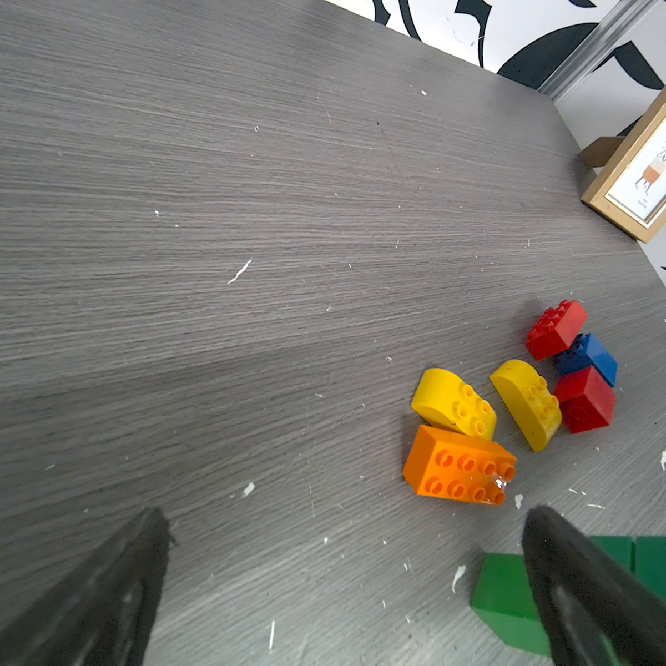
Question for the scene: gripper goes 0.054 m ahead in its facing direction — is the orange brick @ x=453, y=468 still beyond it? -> yes
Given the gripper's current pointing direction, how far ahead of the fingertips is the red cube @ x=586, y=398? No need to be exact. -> 0.18 m or so.
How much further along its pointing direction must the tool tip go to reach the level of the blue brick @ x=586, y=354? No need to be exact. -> That'd be 0.21 m.
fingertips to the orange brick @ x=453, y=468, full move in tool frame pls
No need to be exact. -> Move the gripper 0.07 m right, 0.08 m down and 0.09 m forward.
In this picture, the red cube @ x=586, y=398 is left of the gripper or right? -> Should be right.
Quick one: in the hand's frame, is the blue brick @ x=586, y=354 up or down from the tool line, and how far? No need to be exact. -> The TCP, moving up or down in the gripper frame to center on the blue brick @ x=586, y=354, needs to go 0.08 m down.
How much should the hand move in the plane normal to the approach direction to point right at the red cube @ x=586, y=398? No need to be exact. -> The alignment correction needed for the red cube @ x=586, y=398 in the tool frame is 0.20 m right and 0.10 m down.
